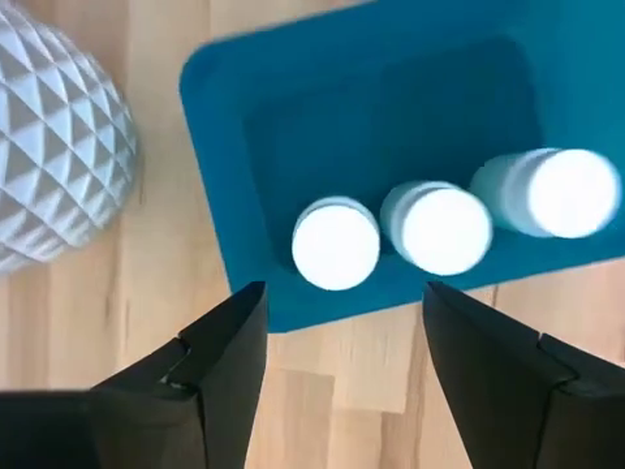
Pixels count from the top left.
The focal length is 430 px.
fingers to the basket at (423,117) how far
A) 17 inches B) 10 inches C) 6 inches D) 28 inches

C)

Please report the left/right offset of the plant pot at (18,143) from the gripper.
A) 4 inches left B) 4 inches right

A)

